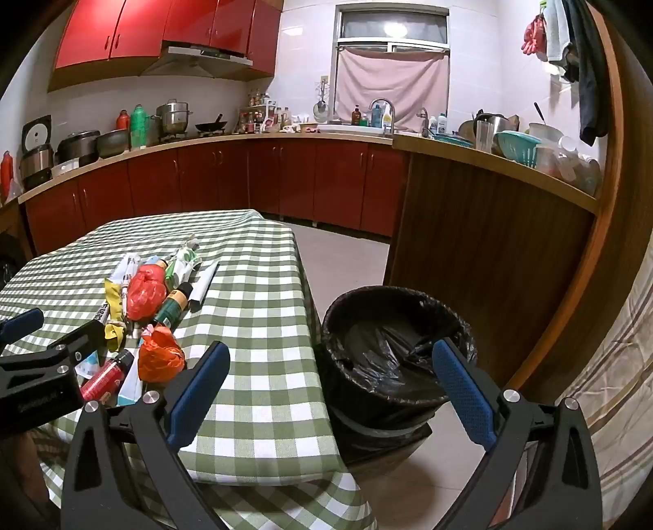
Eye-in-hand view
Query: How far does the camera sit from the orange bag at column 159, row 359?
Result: Approx. 14.9cm
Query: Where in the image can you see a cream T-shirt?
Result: No cream T-shirt in view
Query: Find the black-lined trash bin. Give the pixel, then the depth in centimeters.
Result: column 391, row 347, 40.4cm
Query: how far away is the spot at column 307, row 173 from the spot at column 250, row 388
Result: Approx. 183.2cm
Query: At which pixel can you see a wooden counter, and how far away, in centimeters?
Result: column 489, row 228, 51.9cm
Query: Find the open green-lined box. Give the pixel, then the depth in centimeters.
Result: Not in the image
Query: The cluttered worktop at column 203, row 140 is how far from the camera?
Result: Approx. 141.3cm
